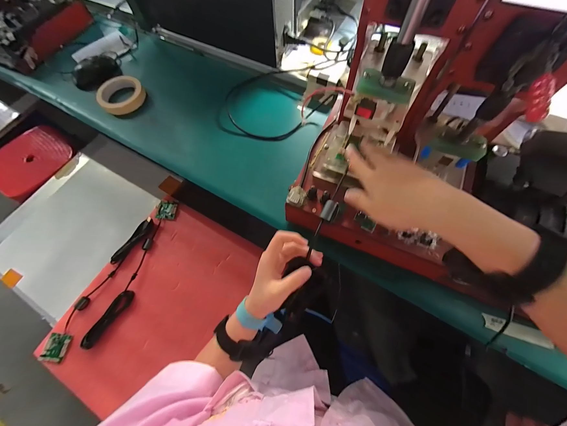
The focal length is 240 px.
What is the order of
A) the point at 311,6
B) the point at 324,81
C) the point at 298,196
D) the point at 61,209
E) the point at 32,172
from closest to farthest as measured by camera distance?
the point at 298,196 → the point at 324,81 → the point at 311,6 → the point at 61,209 → the point at 32,172

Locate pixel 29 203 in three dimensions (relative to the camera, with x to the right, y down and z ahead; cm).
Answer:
(-76.4, -2.9, 72.1)

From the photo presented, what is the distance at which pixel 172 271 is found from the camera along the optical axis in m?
0.631

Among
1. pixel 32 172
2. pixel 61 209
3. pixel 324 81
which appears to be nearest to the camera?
pixel 324 81

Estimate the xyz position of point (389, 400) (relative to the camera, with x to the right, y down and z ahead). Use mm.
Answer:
(210, 370, 474)

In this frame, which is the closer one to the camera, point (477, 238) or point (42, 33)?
point (477, 238)

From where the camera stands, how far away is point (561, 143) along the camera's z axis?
31.5cm

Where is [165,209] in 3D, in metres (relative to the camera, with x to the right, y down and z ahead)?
(-0.339, -0.009, 0.692)

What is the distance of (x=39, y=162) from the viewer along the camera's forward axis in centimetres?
86.4

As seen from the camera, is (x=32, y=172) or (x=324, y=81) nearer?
(x=324, y=81)

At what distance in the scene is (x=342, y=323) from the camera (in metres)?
1.045

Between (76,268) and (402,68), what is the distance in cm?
97.0

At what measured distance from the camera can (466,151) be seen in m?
0.299

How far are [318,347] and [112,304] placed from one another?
0.505 meters

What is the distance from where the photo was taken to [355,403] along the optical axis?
1.318 ft

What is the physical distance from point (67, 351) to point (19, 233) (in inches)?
15.71

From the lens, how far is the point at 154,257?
2.113ft

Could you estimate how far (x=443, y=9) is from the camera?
0.228 metres

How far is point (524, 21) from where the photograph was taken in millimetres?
207

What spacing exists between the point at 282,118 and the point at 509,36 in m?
0.380

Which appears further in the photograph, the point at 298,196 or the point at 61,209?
the point at 61,209

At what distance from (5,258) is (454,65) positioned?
110.1 centimetres

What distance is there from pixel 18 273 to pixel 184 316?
47.9 cm
